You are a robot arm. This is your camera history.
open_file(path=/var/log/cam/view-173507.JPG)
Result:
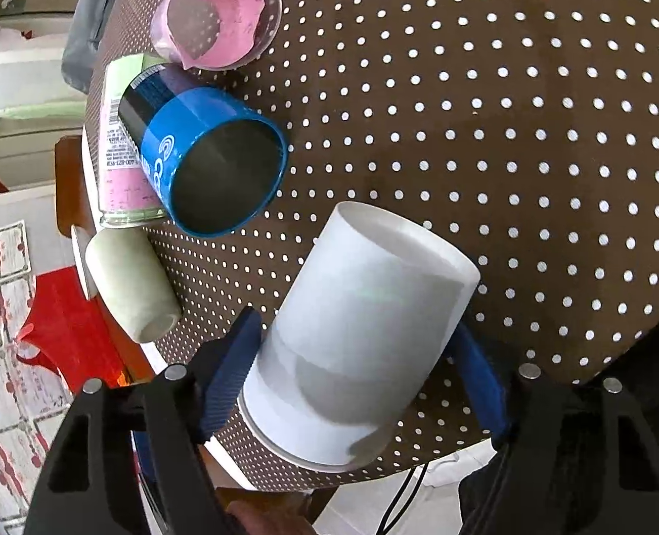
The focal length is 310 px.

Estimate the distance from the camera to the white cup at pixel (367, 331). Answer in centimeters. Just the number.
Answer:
8.5
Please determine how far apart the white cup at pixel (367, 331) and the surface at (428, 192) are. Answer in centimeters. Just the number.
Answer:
5.4
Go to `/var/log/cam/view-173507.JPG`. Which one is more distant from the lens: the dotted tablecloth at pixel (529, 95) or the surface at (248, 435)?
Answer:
surface at (248, 435)
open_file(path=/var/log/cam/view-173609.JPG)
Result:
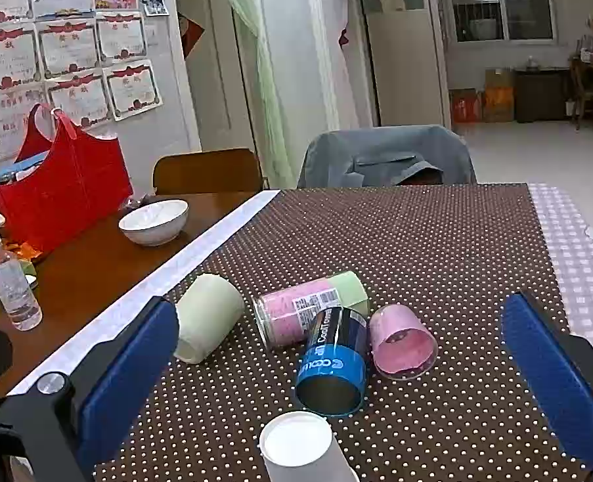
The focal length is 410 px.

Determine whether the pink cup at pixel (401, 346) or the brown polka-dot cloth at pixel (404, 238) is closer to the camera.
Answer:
pink cup
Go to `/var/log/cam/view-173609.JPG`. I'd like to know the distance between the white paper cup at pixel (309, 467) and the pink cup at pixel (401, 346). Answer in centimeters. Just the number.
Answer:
18.5
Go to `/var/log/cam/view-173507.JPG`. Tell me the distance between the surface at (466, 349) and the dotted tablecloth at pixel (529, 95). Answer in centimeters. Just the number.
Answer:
8.5
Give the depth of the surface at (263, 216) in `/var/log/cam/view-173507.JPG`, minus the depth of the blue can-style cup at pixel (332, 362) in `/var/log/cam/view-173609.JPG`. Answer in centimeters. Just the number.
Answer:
-20.8
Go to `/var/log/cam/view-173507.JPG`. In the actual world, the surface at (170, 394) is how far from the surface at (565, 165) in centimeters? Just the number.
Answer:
13.0
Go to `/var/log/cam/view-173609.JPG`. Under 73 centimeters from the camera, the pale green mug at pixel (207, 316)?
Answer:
yes
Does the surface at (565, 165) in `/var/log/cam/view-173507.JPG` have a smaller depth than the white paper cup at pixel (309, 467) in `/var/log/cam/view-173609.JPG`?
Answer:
yes
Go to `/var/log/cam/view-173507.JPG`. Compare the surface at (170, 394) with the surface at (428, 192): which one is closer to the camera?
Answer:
surface at (170, 394)
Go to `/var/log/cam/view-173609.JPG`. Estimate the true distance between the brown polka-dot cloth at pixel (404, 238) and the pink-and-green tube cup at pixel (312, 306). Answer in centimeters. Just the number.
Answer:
29.4
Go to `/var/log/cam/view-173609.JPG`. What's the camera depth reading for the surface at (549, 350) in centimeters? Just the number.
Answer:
8.1
